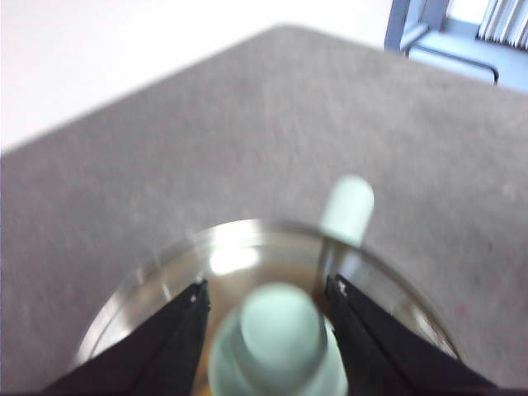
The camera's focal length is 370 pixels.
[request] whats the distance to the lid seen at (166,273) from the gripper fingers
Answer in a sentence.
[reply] The Euclidean distance from the gripper fingertips to the lid seen at (166,273) is 0.08 m.
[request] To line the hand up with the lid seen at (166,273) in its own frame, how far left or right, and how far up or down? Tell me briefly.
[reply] The gripper should go 0.05 m left and 0.03 m down.
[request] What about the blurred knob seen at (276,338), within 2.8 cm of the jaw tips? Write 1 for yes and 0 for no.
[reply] 1
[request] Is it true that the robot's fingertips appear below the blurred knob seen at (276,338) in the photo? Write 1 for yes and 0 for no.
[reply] 0.
